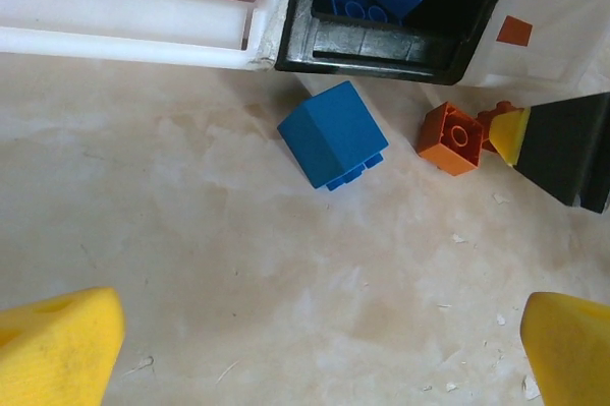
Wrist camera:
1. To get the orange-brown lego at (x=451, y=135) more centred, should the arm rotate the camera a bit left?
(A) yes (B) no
(B)
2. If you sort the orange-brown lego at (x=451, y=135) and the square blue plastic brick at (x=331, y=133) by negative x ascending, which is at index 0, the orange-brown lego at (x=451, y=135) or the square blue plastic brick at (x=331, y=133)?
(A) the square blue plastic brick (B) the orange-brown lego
(B)
